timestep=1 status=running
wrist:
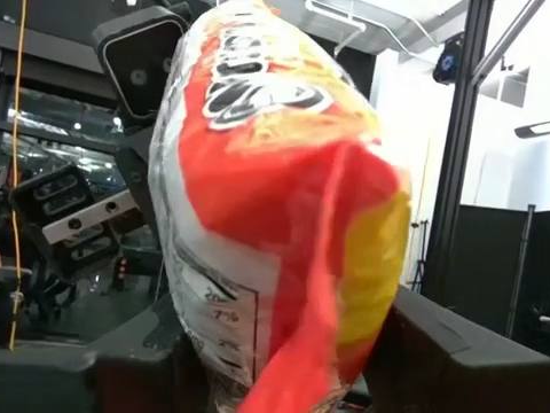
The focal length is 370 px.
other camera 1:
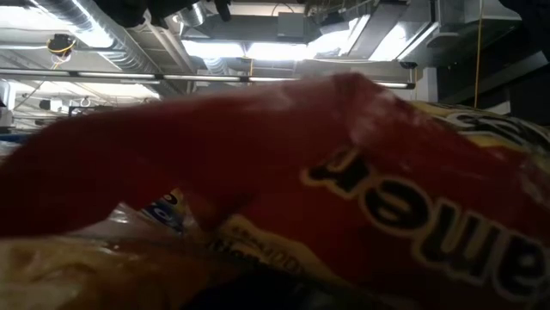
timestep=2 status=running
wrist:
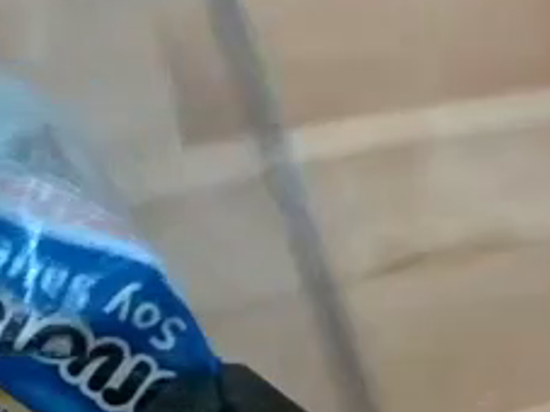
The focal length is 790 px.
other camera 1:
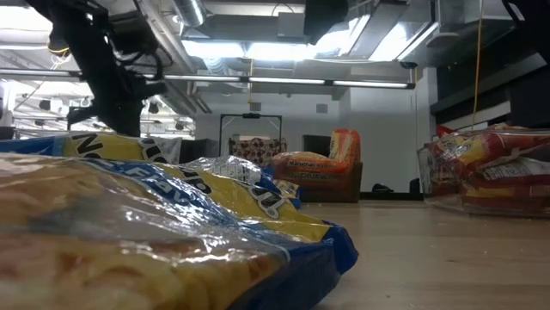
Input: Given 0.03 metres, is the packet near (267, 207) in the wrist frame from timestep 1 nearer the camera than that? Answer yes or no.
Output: No
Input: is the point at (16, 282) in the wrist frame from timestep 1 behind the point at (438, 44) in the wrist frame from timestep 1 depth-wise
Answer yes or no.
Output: No
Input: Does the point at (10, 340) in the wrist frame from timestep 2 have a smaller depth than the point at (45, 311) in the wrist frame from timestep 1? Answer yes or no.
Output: Yes
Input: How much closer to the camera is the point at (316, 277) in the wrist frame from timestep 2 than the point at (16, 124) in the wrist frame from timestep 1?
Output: 2.47 metres
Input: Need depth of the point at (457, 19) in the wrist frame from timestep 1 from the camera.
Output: 2.92 metres
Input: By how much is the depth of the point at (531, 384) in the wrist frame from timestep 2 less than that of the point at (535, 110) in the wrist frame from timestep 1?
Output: 2.85 metres
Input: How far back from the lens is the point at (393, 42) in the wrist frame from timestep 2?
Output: 0.25 metres
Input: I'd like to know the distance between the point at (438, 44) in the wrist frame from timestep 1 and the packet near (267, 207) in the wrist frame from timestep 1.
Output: 3.64 metres
